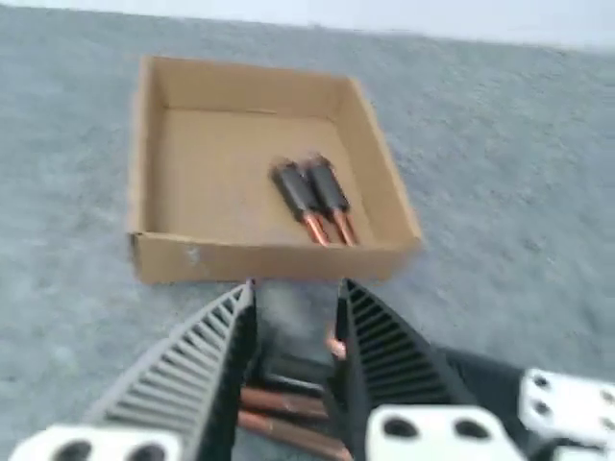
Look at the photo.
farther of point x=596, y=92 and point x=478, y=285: point x=596, y=92
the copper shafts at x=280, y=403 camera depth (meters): 0.188
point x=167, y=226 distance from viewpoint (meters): 0.244
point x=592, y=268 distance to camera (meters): 0.291
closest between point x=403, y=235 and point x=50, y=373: point x=50, y=373
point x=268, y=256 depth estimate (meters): 0.213
